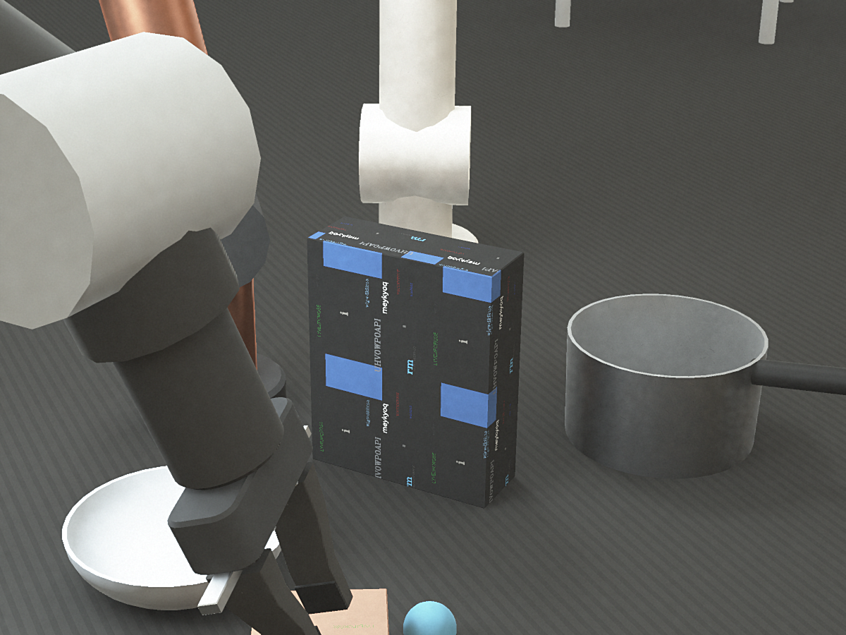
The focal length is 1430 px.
Prompt: The pot at (667, 407) is how far from the camera?
A) 290.1 cm B) 183.5 cm C) 116.0 cm
Response: C

Prompt: what is distance between the box at (415, 357) and the pot at (667, 407)
A) 30.3 cm B) 14.8 cm C) 21.2 cm
Response: C

Prompt: How much is the distance from the surface at (554, 625) to the surface at (278, 373)?
A) 62.3 cm B) 39.2 cm
Response: B

Prompt: Looking at this photo, what's the depth of the surface at (698, 372)?
A) 131.5 cm B) 190.5 cm
Response: A

Prompt: Report the depth value at the box at (415, 357).
A) 243.1 cm B) 1141.6 cm C) 526.8 cm D) 112.2 cm
Response: D

Prompt: depth from camera for the surface at (409, 327)
A) 111.4 cm B) 68.3 cm
Response: A

Prompt: For this image, determine the depth of the surface at (720, 374).
A) 60.3 cm B) 115.4 cm
Response: B

